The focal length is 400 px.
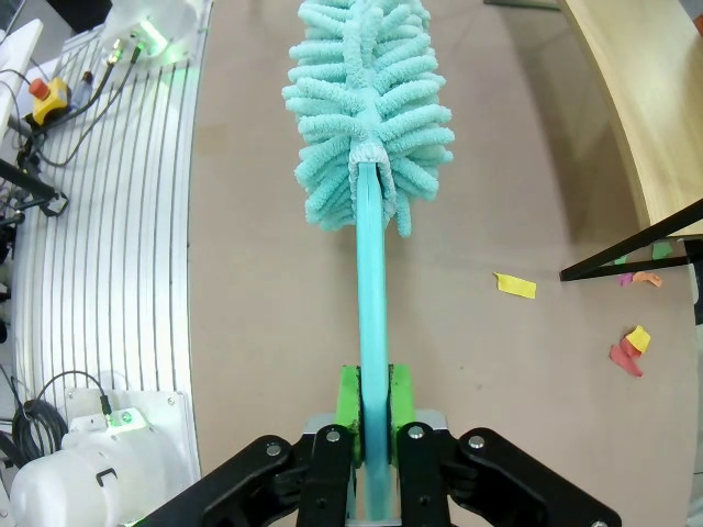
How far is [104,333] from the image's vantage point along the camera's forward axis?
1.809ft

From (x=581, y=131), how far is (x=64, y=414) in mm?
901

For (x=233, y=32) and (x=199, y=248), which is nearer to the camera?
(x=199, y=248)

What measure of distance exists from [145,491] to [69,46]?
98.2 centimetres

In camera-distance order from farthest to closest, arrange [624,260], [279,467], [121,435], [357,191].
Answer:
[121,435] > [624,260] > [357,191] > [279,467]

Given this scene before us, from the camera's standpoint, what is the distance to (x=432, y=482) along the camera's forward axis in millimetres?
86

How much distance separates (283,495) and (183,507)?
0.099 feet

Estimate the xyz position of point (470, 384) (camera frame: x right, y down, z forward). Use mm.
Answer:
(120, 112, 369)

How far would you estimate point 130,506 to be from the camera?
0.38m

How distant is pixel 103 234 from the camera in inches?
22.84

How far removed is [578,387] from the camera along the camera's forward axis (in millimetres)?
357

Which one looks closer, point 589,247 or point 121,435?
point 589,247

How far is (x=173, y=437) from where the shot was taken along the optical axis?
50.5cm

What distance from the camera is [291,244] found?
0.41 metres

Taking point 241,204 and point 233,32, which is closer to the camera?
point 241,204

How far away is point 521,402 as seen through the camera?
14.21 inches

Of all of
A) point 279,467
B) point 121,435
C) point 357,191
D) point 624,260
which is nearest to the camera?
point 279,467

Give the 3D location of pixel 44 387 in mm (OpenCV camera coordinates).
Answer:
(-555, 209, 547)

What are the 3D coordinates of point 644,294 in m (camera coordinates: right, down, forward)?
(0.339, 0.026, 0.367)

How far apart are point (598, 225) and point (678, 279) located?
13.7 cm

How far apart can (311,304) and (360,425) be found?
0.882 ft

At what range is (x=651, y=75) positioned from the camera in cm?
24.2

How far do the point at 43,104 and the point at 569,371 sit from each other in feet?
3.27
